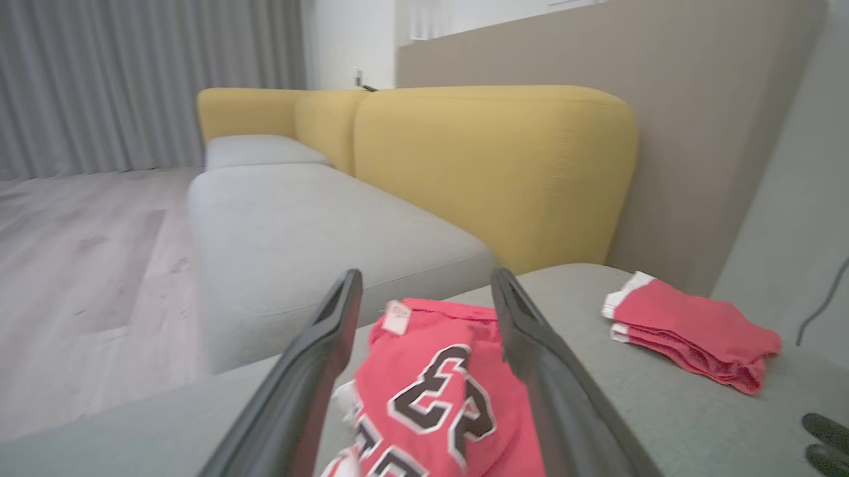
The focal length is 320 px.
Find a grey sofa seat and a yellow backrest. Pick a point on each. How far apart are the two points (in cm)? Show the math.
Grey sofa seat: pixel (243, 153), depth ≈ 161.6 cm
Yellow backrest: pixel (508, 158), depth ≈ 71.0 cm
Gap in the image plane ≈ 113.8 cm
Depth gap = 161.6 - 71.0 = 90.6 cm
Distance = sqrt(gap in the image plane^2 + depth gap^2) = sqrt(113.8^2 + 90.6^2) = 145.5 cm
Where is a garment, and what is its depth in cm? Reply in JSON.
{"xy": [438, 395], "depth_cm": 21.6}
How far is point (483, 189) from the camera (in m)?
0.791
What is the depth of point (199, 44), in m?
2.638
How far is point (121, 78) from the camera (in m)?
2.456
